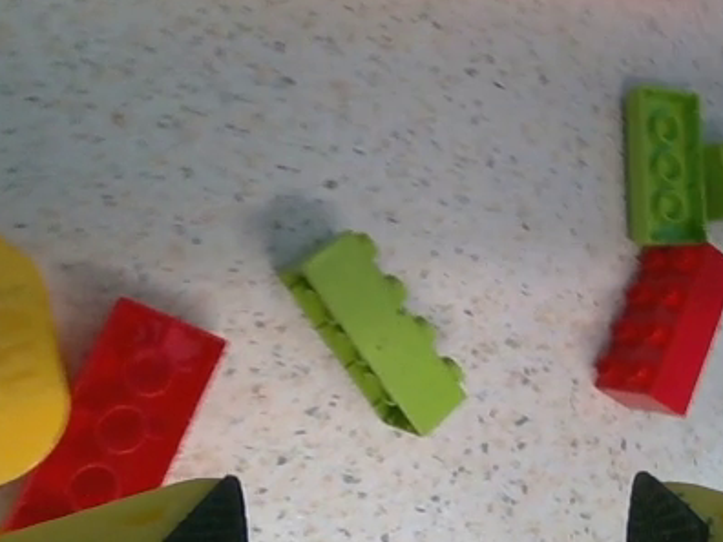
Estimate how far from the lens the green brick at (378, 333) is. 21.0cm
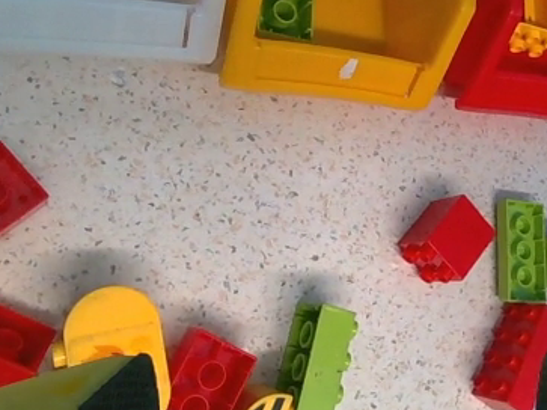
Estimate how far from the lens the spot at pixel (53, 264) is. 28.0cm
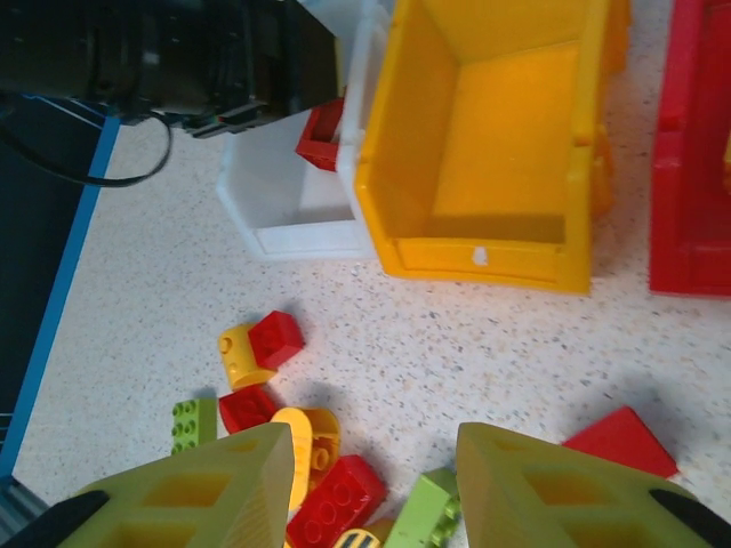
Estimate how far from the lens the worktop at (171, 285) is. 45.8cm
